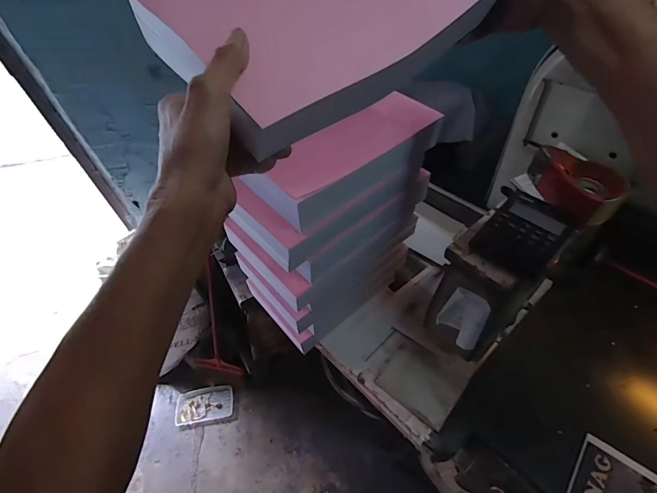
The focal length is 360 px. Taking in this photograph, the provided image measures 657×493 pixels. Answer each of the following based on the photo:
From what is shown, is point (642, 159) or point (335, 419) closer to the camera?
point (642, 159)

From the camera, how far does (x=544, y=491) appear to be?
58.8cm

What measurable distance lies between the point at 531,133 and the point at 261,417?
148.6cm

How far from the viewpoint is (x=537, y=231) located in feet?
1.769

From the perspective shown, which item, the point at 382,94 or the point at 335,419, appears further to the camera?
the point at 335,419

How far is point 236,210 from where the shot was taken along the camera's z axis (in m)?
0.533

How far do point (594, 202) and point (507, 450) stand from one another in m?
0.444

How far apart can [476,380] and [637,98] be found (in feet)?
1.820

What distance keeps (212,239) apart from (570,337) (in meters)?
0.779

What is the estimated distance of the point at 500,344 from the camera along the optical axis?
74.2 cm

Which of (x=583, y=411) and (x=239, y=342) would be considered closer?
(x=583, y=411)

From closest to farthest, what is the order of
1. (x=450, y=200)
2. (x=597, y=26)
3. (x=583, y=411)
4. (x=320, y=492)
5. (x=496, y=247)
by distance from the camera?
(x=597, y=26) → (x=496, y=247) → (x=583, y=411) → (x=450, y=200) → (x=320, y=492)

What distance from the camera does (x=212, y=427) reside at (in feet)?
5.176

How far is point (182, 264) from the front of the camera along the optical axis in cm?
24.0

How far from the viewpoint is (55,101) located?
119.5 centimetres

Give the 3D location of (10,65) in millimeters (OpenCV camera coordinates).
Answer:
(-994, -567, 1118)

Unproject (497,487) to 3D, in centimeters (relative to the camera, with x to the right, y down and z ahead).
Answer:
(30.5, 43.5, 64.5)

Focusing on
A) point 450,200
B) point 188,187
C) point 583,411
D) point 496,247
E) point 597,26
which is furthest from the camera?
point 450,200

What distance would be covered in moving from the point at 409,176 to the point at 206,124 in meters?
0.413

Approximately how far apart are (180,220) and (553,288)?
0.813 meters

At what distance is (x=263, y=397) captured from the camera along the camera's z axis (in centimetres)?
161.6

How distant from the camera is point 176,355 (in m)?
1.664

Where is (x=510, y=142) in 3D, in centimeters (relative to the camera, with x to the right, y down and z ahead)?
(39.0, -22.3, 76.1)
